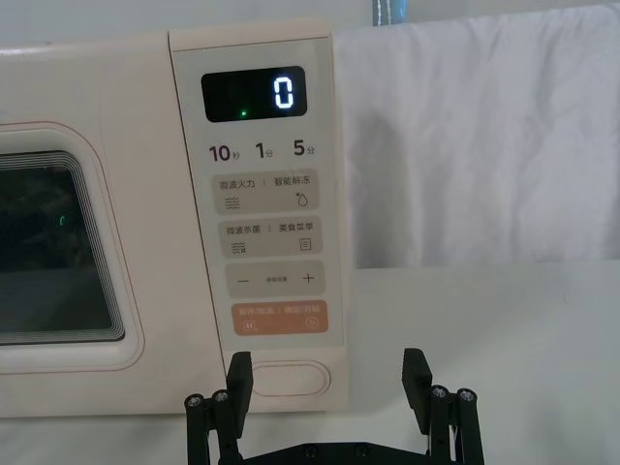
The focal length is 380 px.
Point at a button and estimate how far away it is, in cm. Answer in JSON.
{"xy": [302, 276], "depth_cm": 22.5}
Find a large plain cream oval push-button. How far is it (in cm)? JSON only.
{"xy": [295, 378], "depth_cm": 25.0}
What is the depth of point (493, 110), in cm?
50.5
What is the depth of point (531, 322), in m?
0.366
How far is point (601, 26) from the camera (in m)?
0.463
